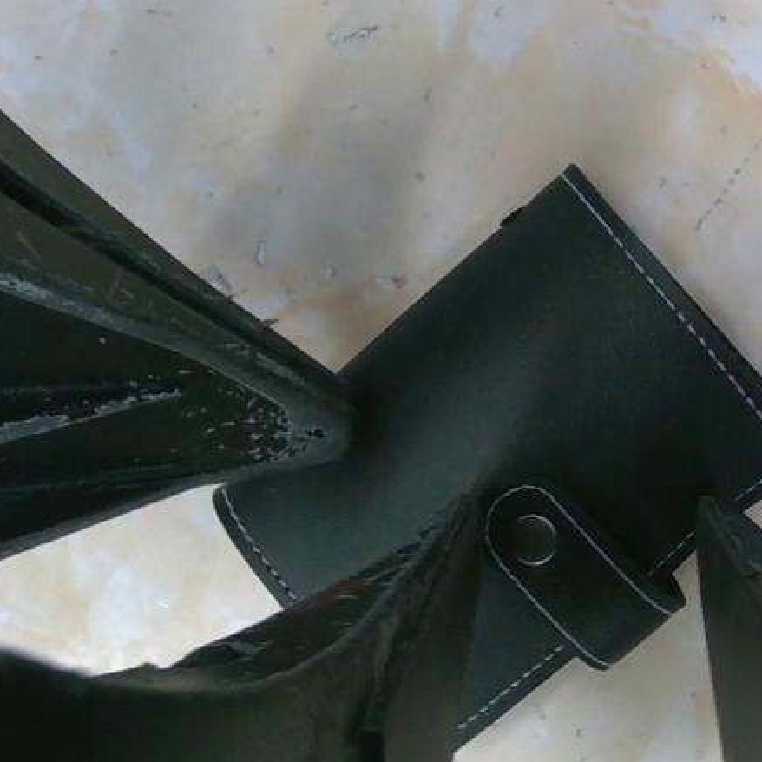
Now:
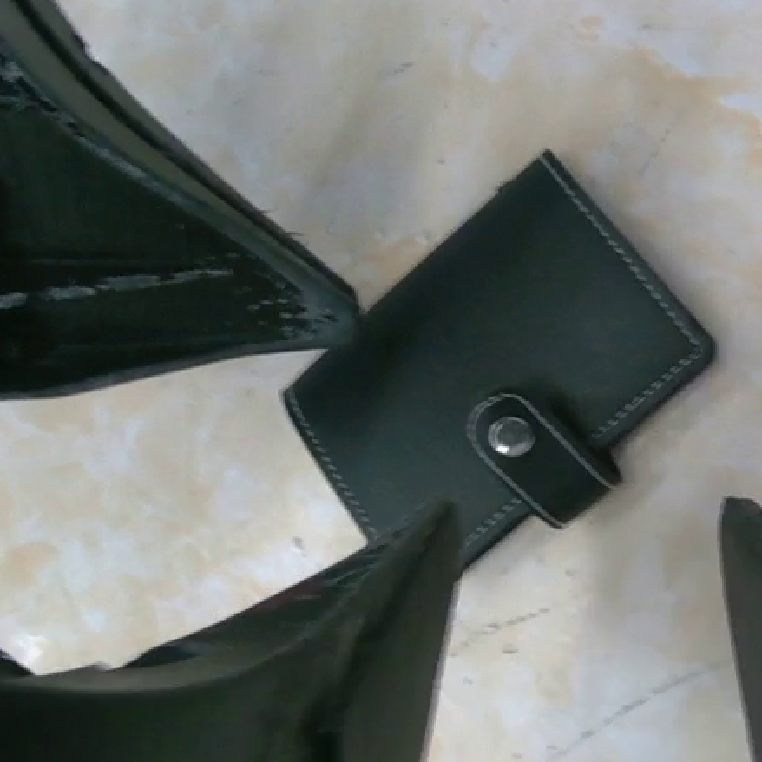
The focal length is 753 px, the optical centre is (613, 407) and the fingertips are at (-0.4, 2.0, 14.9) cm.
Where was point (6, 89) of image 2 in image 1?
out of view
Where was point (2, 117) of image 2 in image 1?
out of view
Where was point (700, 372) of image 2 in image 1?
out of view
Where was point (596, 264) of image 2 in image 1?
[652, 332]
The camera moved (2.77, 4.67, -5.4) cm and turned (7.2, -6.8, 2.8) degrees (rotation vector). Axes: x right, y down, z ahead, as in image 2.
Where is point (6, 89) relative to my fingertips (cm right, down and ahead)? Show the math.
Match in image 1: out of view, so can't triangulate
Depth ≈ 13.0 cm
Right of the camera ≈ -10.6 cm
Down from the camera ≈ -5.6 cm
Offset = (right, down, depth) - fingertips = (-10.6, -5.6, 13.0) - (-0.4, 2.0, 14.9) = (-10.2, -7.6, -1.9) cm
Would the fingertips close on that exact spot? no
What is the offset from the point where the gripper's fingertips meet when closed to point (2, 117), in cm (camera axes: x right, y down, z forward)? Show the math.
Match in image 1: out of view, so can't triangulate
Depth ≈ 13.5 cm
Right of the camera ≈ -11.1 cm
Down from the camera ≈ -5.3 cm
Offset = (right, down, depth) - fingertips = (-11.1, -5.3, 13.5) - (-0.4, 2.0, 14.9) = (-10.7, -7.3, -1.4) cm
Would the fingertips close on that exact spot? no
